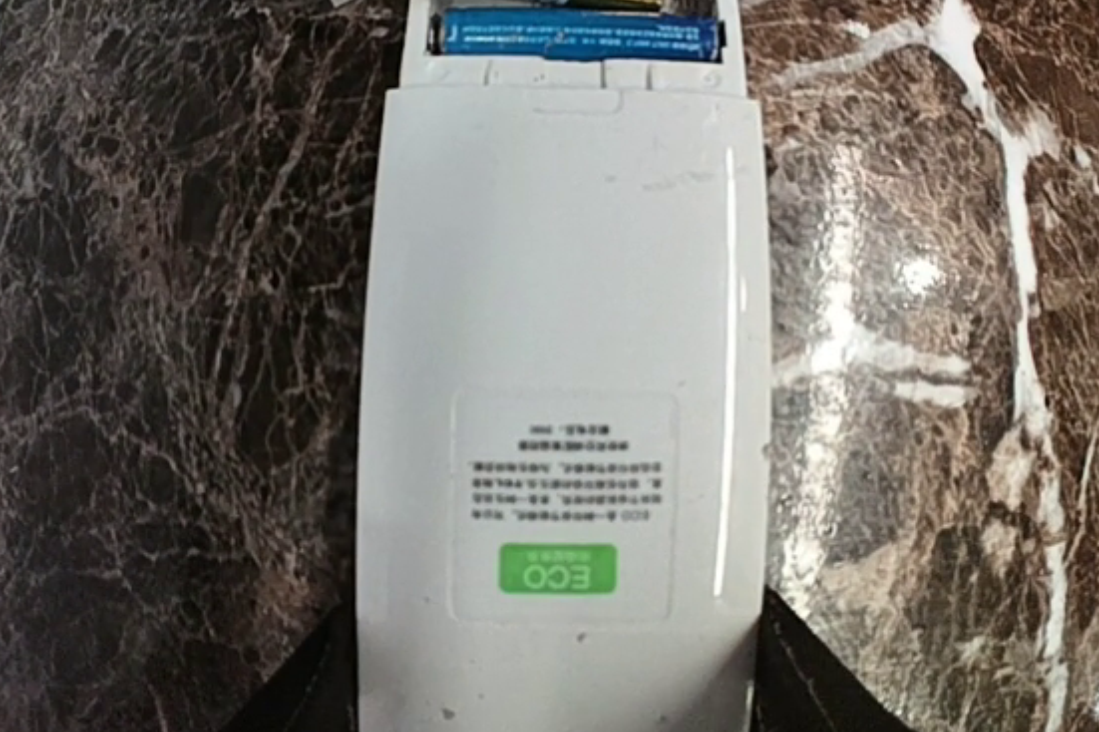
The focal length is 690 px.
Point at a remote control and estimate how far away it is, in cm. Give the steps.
Position in the image: (557, 389)
Edge pixels: (366, 331), (768, 331)
Span in pixels = 768 - 366 = 402 px
Physical span ~ 5.3 cm
Depth = focal length * physical span / span in pixels = 690 * 5.3 / 402 = 9.1 cm
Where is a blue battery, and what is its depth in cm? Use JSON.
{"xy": [577, 38], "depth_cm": 9.8}
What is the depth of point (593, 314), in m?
0.088
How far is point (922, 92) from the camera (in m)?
0.112
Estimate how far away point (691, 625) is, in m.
0.080
